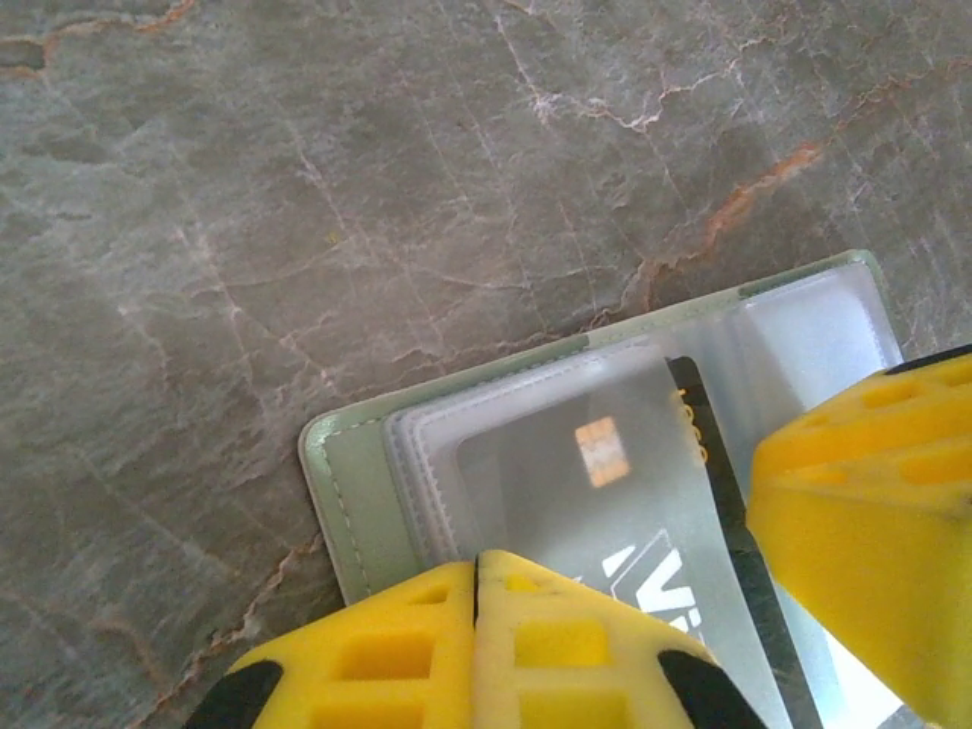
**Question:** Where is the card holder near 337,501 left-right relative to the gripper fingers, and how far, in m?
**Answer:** It comes to 0.024 m to the left.

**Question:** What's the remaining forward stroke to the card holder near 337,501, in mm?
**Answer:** 7 mm more.

